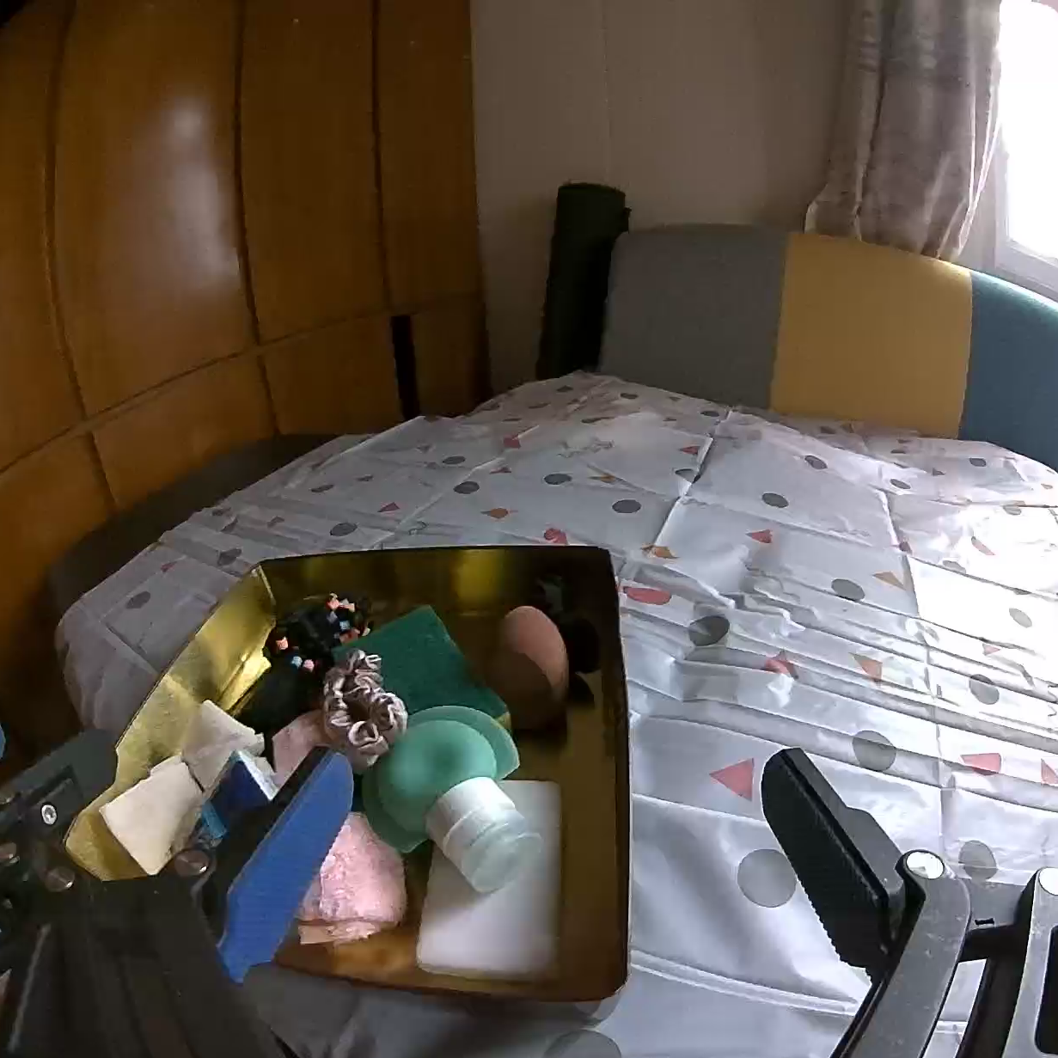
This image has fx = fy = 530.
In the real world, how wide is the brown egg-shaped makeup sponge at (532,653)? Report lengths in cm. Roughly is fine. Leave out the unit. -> 4
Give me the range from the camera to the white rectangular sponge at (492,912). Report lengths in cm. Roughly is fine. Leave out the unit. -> 19
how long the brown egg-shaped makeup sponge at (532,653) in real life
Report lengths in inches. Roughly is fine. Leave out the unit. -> 3
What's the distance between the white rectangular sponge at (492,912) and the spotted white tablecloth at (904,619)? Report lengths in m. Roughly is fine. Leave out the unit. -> 0.37
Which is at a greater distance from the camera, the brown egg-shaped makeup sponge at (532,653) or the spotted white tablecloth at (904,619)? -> spotted white tablecloth
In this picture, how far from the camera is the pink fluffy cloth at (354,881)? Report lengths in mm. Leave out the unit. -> 181
